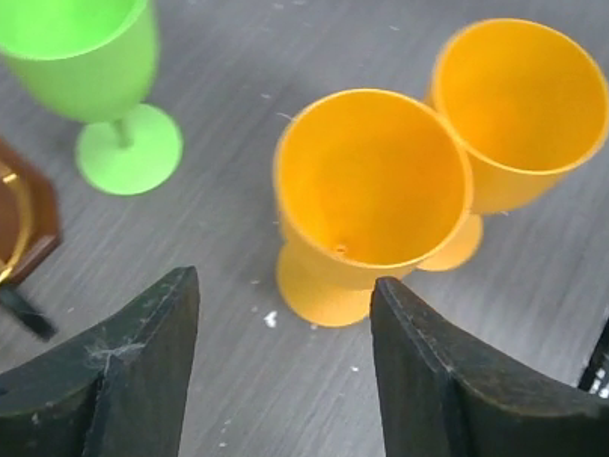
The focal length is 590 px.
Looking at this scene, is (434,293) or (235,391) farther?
(434,293)

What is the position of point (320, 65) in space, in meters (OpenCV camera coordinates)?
(0.012, -0.128, 0.464)

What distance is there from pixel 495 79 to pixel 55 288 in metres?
0.30

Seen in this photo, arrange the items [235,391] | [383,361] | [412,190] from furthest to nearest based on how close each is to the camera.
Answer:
1. [235,391]
2. [412,190]
3. [383,361]

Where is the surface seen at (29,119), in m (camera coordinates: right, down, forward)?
(-0.203, -0.080, 0.428)

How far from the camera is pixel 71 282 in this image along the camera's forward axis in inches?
15.36

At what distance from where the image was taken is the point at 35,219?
390 mm

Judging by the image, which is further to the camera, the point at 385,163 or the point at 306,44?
the point at 306,44

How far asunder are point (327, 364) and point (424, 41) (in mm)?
271

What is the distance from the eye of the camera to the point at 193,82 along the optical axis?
45.0 cm

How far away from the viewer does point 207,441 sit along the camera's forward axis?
364 mm

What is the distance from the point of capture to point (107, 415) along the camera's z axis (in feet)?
0.25

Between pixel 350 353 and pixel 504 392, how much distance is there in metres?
0.32

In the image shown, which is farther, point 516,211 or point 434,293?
point 516,211

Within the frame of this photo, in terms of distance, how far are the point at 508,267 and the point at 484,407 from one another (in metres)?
0.37

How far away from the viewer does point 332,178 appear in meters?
0.32

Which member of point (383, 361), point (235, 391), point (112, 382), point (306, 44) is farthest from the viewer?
point (306, 44)

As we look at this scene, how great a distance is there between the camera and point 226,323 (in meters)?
0.39

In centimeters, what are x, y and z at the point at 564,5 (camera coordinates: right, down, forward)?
(22.3, -19.2, 50.4)

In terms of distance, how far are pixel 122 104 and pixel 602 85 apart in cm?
24.4

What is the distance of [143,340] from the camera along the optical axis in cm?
9.6

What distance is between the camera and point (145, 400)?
0.10 meters

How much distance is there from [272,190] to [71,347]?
33.5 centimetres
